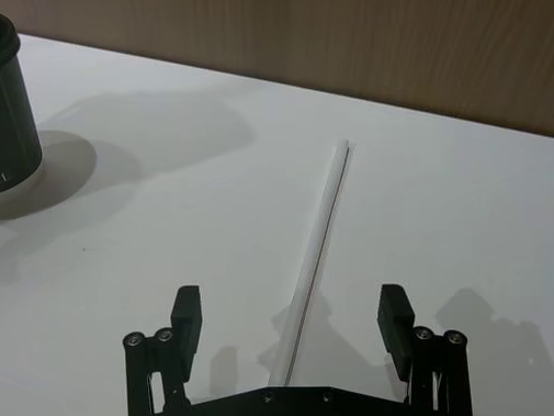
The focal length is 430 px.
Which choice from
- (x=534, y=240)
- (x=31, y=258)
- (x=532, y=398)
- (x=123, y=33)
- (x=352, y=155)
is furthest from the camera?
(x=123, y=33)

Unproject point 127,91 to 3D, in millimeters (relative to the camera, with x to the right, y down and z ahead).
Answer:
(-133, -103, 379)

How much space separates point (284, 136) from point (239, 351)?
0.184 m

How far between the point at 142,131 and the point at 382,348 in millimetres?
238

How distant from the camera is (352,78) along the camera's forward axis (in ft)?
1.224

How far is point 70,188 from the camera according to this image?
0.933 ft

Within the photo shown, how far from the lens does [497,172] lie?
1.048ft

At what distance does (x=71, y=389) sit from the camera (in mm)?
188

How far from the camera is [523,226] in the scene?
11.07 inches

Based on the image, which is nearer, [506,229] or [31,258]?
[31,258]

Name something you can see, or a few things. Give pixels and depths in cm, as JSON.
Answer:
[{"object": "table", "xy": [481, 218], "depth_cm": 28.5}]

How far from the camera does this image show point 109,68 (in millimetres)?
410

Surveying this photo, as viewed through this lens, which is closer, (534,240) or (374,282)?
(374,282)

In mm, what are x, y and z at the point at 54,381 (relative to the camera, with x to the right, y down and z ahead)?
(-101, 78, 190)

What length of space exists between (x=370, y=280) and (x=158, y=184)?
0.151m

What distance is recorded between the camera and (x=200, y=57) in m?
0.410

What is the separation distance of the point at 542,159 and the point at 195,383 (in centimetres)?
29.8

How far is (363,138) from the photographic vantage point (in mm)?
343
